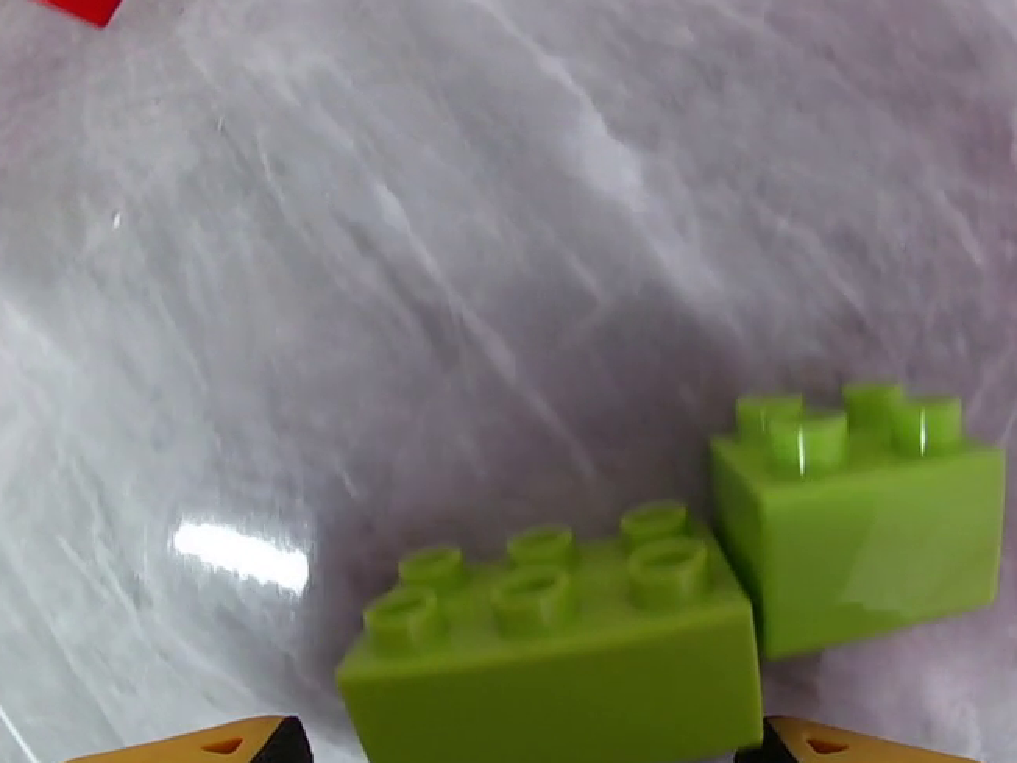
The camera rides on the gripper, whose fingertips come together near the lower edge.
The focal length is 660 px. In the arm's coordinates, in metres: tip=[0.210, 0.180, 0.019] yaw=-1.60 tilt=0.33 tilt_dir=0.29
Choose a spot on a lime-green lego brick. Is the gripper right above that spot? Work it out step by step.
Lime-green lego brick: at (563, 659)
Going straight down, the gripper lands at: (538, 709)
Error right in the picture ≈ 0.005 m
Error up in the picture ≈ 0.028 m
Picture right, in the arm's axes = (cos(yaw), sin(yaw)) = (cos(-1.60), sin(-1.60)) = (-0.029, -1.000)
Picture up, in the arm's axes = (-sin(yaw), cos(yaw)) = (1.000, -0.029)
Move = error right × picture right + error up × picture up = 0.005 × (-0.029, -1.000) + 0.028 × (1.000, -0.029) = (0.028, -0.006) m
New position = tip + move = (0.210, 0.180) + (0.028, -0.006) = (0.238, 0.174) m
Distance to move = √(0.028² + (-0.006)²) = 0.029 m
Lined up (within 0.02 m)? 0.029 ≥ 0.02, so no
